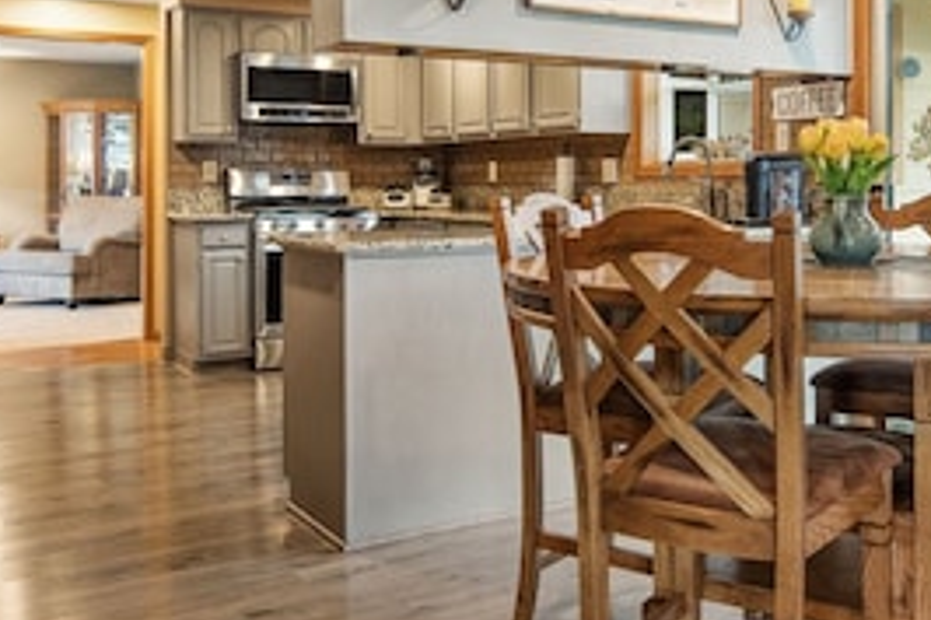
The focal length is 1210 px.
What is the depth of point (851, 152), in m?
2.652
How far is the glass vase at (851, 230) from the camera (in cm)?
276.0
